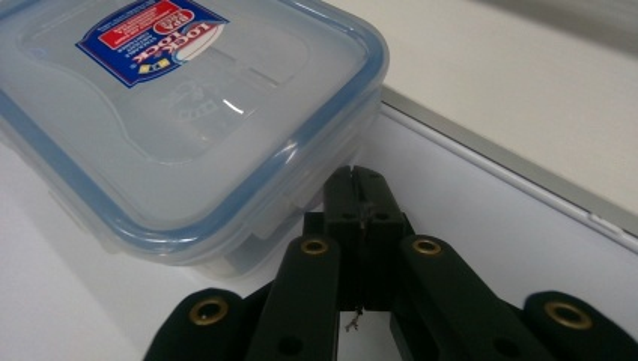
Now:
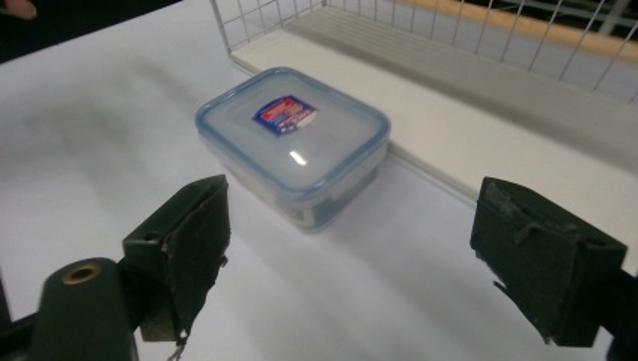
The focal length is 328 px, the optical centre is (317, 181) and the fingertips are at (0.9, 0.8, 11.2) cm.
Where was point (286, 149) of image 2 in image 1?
[151, 117]
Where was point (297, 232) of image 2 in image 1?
[206, 279]
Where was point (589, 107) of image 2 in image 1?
out of view
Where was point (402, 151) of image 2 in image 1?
[401, 99]
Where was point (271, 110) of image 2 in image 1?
[123, 25]
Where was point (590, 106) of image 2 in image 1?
out of view
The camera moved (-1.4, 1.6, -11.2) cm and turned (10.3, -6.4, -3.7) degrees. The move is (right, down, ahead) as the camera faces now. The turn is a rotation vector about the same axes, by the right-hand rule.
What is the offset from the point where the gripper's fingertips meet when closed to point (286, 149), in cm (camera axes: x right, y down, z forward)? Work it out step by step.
Same point in image 1: (151, 117)
Lens distortion: small
Without the rotation = (151, 117) rotated by (-10.3, 6.4, 3.7) degrees = (200, 170)
Disparity in x = 200 − 286 = -86 px
Pixels from centre = 200 − 317 = -117 px
Depth = (focal length × move right − pixels from centre × move ahead) ÷ disparity = (328 × (-1.4) − (-117) × (-11.2)) ÷ (-86) = (-459.2 − 1310.4) ÷ (-86) = -1769.6 ÷ (-86) = 20.6 cm
Right of the camera = (x − centre x) × depth ÷ focal length = (286 − 317) × 20.6 ÷ 328 = -1.9 cm
Down from the camera = (y − centre y) × depth ÷ focal length = (149 − 181) × 20.6 ÷ 328 = -2.0 cm
Offset = (right, down, depth) − fingertips = (-1.9, -2.0, 20.6) − (0.9, 0.8, 11.2) = (-2.8, -2.8, 9.4) cm
Between the fingers? no
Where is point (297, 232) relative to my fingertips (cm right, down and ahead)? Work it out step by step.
Same point in image 1: (206, 279)
Lens distortion: small
Without the rotation = (206, 279) rotated by (-10.3, 6.4, 3.7) degrees = (231, 336)
Disparity in y = 336 − 232 = 104 px
Pixels from centre = 336 − 181 = 155 px
Depth = (focal length × move down − pixels from centre × move ahead) ÷ disparity = (328 × 1.6 − 155 × (-11.2)) ÷ 104 = (524.8 − (-1736)) ÷ 104 = 2260.8 ÷ 104 = 21.7 cm
Right of the camera = (x − centre x) × depth ÷ focal length = (297 − 317) × 21.7 ÷ 328 = -1.3 cm
Down from the camera = (y − centre y) × depth ÷ focal length = (232 − 181) × 21.7 ÷ 328 = 3.4 cm
Offset = (right, down, depth) − fingertips = (-1.3, 3.4, 21.7) − (0.9, 0.8, 11.2) = (-2.2, 2.6, 10.5) cm
Between the fingers? no
